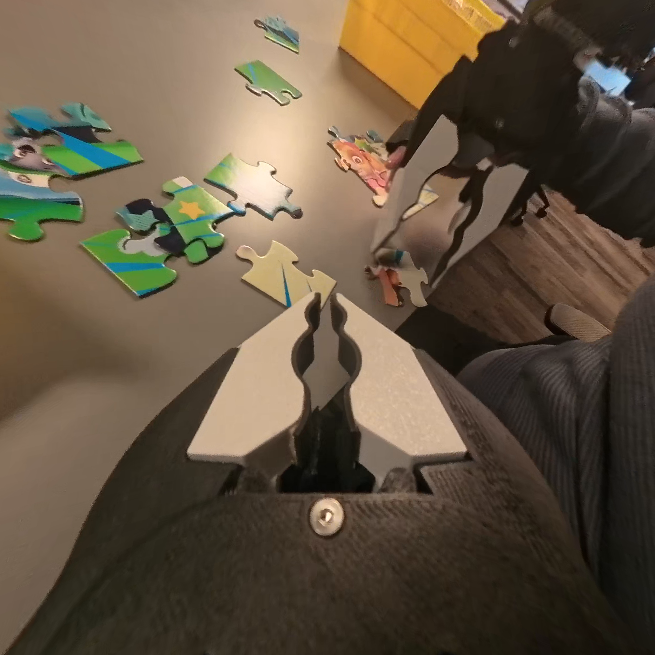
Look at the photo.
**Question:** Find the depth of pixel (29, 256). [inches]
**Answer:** 6 in

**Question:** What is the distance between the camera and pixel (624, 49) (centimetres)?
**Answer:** 13 cm

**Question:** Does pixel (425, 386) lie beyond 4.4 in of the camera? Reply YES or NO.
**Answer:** NO

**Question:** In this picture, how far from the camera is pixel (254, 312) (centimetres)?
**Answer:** 18 cm

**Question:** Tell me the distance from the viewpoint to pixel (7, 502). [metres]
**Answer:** 0.11 m

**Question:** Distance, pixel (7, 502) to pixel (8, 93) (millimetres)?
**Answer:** 243 mm

